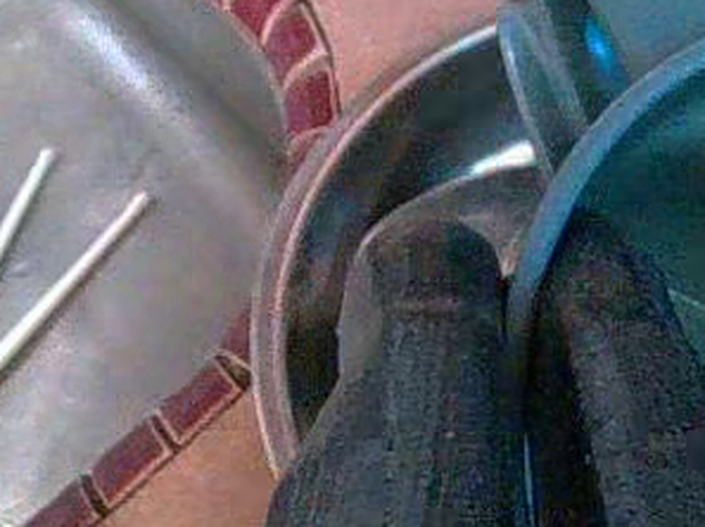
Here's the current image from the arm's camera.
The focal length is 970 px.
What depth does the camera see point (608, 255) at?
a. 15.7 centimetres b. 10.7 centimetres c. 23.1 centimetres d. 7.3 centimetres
d. 7.3 centimetres
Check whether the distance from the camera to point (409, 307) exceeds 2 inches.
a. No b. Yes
b. Yes
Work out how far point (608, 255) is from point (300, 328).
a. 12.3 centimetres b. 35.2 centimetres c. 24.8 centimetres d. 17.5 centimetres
a. 12.3 centimetres
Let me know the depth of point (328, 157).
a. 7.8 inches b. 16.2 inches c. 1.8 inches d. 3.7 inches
a. 7.8 inches
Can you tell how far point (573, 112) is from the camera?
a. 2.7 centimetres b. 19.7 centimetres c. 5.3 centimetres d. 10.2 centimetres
d. 10.2 centimetres
